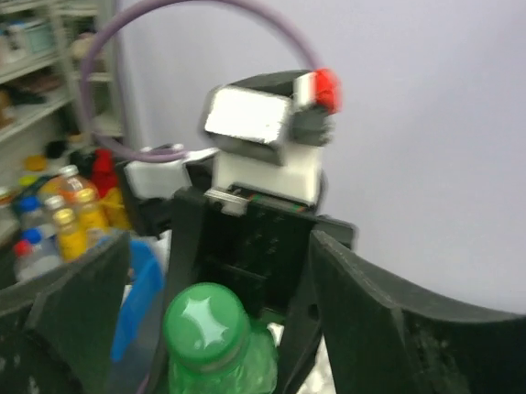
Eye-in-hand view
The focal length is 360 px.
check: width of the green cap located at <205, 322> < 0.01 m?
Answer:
No.
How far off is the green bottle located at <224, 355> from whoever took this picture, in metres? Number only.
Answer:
0.124
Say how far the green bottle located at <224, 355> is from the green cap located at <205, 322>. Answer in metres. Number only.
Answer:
0.013
